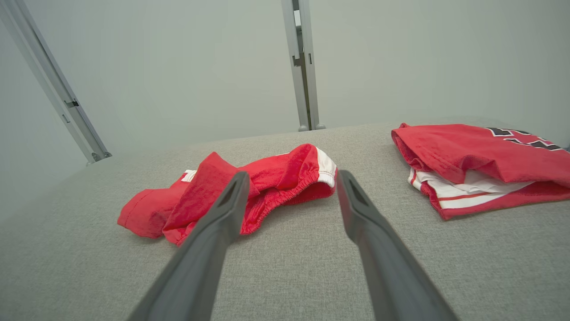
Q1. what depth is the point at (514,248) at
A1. Around 7.9 in

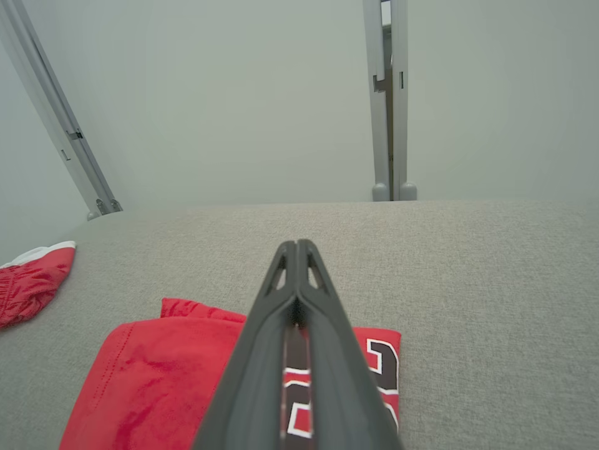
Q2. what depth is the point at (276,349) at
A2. Around 2.7 in

